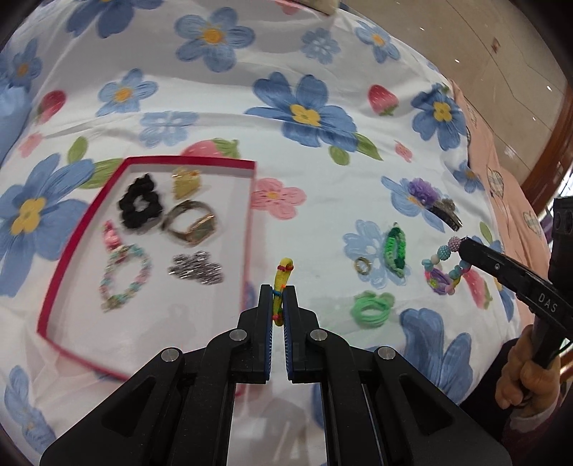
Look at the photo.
### Pick the nearer of point <387, 114> and point <111, 141>.
Point <111, 141>

### Please report how much more distance separates the camera from point <244, 93> than from point <206, 323>. No need to be exact. Say it as you would aloud.
Twenty-five centimetres

### Compare the depth of point <394, 221> and point <274, 292>. Which is farther?
Point <394, 221>

### Any idea how far point <111, 141> is from point <387, 114>? No need to be exact. Say it as you would aloud.
Seventy-two centimetres

### Quick one: depth of point <176, 66>? No need to be exact. Say it as you would aloud.
Thirty-four centimetres

### Please give distance of point <176, 66> from point <244, 93>. No need to be exact. Say it as you would aloud.
Seventeen centimetres

